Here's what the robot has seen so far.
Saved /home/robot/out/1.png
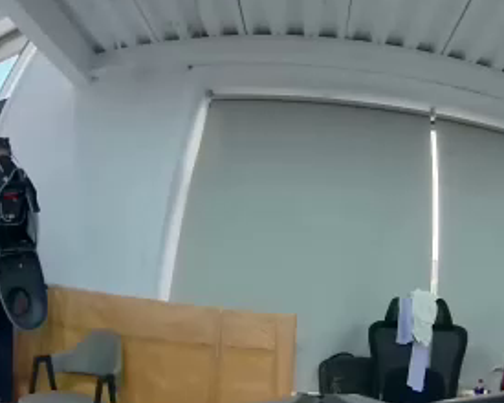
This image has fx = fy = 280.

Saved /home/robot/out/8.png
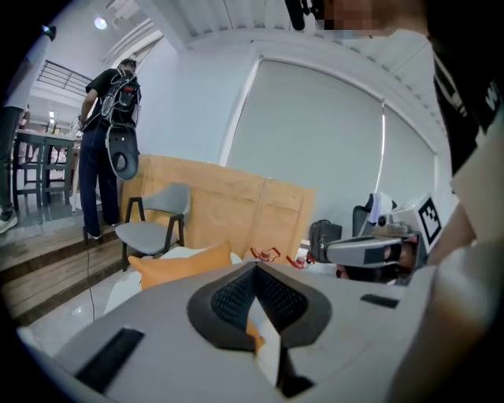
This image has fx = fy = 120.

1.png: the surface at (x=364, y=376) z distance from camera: 1.28 m
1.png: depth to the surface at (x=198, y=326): 1.43 m
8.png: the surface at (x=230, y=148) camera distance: 1.11 m
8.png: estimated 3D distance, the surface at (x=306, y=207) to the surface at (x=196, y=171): 0.96 m
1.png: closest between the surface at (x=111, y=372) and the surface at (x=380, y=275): the surface at (x=111, y=372)
